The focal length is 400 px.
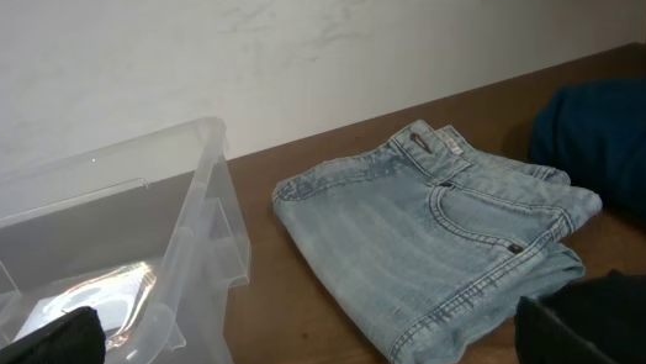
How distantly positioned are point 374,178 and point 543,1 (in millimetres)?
401

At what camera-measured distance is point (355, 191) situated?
39.7cm

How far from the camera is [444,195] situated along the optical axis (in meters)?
0.368

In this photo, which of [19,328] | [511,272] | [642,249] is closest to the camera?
[511,272]

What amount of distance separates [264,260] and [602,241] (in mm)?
284

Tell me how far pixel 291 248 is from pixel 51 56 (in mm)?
429

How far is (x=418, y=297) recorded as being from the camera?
10.55 inches

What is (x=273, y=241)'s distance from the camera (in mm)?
418

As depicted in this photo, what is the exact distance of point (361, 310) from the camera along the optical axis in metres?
0.280

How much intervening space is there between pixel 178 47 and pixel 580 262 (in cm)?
51.1

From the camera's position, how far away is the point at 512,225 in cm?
31.4

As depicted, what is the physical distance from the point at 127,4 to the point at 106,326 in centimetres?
39.8

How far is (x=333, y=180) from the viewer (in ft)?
1.338

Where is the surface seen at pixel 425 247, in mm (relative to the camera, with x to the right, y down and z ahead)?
(79, 51, 317)

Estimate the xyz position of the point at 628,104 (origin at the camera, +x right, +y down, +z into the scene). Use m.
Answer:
(0.266, -0.068, 0.369)

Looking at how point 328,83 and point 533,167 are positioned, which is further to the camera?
point 328,83

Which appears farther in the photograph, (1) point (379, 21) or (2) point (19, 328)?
(1) point (379, 21)

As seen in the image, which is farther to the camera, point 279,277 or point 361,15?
point 361,15

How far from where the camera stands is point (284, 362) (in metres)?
0.289

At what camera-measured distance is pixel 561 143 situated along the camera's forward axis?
385 millimetres

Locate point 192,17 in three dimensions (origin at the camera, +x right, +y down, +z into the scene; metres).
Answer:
(-0.175, -0.220, 0.522)

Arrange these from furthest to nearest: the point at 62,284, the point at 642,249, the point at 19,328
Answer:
the point at 62,284 > the point at 19,328 > the point at 642,249

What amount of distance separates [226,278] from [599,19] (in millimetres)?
643
